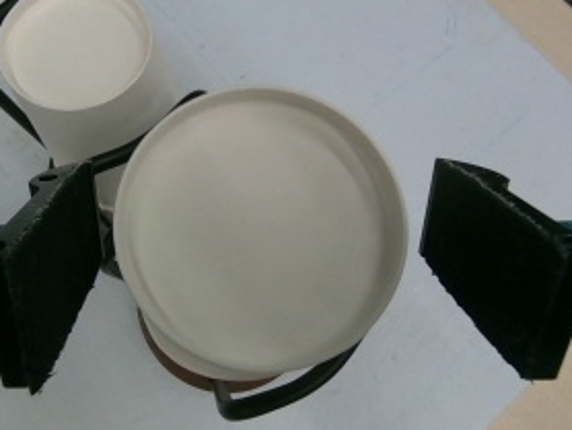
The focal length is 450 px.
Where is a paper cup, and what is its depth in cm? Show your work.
Location: (85, 73)
Edges: (17, 97), (152, 30)
Size in the image = √((152 − 17)² + (97 − 30)²) = 151 px
Real size ≈ 5.1 cm
Depth = focal length × real size ÷ size in the image = 450 × 5.1 ÷ 151 = 15.2 cm
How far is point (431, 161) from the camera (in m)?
0.306
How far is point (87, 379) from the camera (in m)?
0.264
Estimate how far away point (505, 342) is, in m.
0.084
